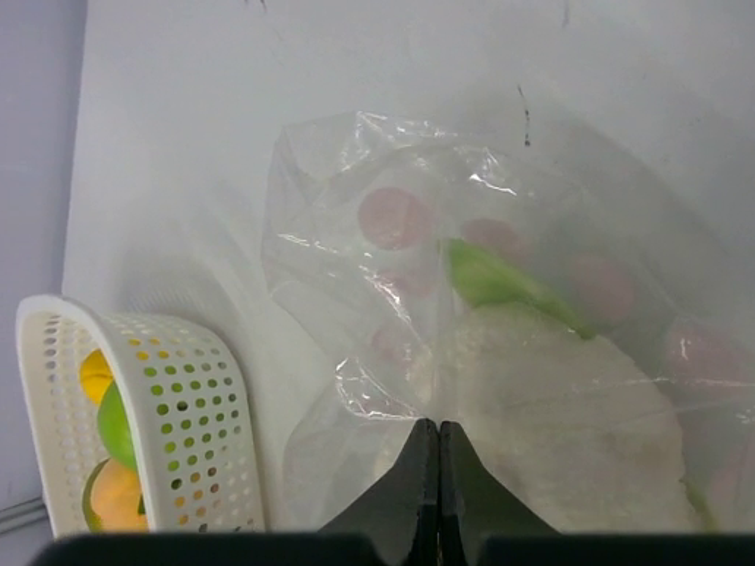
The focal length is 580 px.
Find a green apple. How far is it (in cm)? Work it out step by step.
Position in the image: (113, 423)
Edge pixels: (105, 394), (122, 462)
Apparent size = √((122 − 105)² + (462 − 394)²) = 70 px
Physical size ≈ 4.4 cm
Depth = focal length × physical size ÷ apparent size = 580 × 4.4 ÷ 70 = 36.5 cm
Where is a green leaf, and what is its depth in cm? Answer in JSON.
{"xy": [485, 278], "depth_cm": 21.1}
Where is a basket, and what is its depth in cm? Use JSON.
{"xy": [174, 372], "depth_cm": 34.5}
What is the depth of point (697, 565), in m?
0.033
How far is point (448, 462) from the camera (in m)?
0.110
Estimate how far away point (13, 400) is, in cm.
74.4
